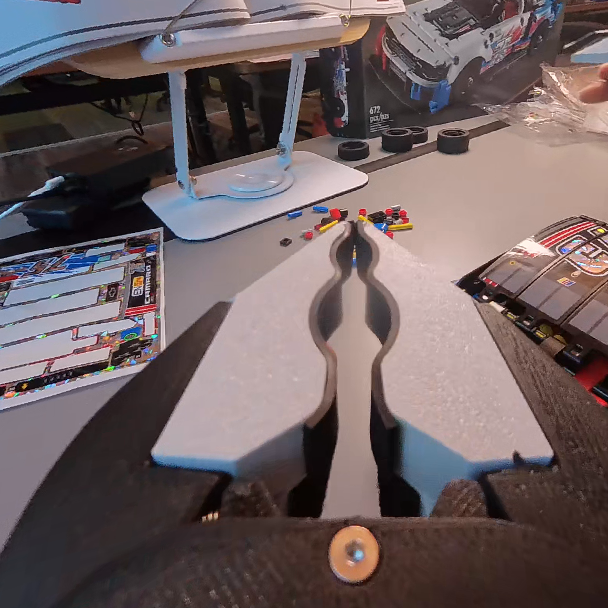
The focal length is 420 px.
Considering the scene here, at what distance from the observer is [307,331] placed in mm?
90

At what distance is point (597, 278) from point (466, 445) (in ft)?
0.55

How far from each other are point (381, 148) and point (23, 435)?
1.656 ft

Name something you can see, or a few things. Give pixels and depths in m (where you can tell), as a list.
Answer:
- grey table (534, 198): 0.401 m
- clear plastic bag (556, 105)
- sticker sheet (16, 323): 0.332 m
- white stand (257, 192): 0.464 m

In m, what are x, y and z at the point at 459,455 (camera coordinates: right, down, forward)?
(0.025, 0.023, 0.065)

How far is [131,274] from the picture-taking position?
1.214 ft

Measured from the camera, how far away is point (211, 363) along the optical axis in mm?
85

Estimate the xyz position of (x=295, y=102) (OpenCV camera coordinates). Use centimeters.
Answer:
(-0.6, -23.7, 47.5)

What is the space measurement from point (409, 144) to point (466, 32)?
209mm

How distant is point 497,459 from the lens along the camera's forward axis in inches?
2.51

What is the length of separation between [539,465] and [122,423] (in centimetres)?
6.7

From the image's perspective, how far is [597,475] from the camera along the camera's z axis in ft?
0.20

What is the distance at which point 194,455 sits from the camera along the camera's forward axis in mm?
70

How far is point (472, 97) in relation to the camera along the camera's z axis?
630mm

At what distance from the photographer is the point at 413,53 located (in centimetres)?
55.8
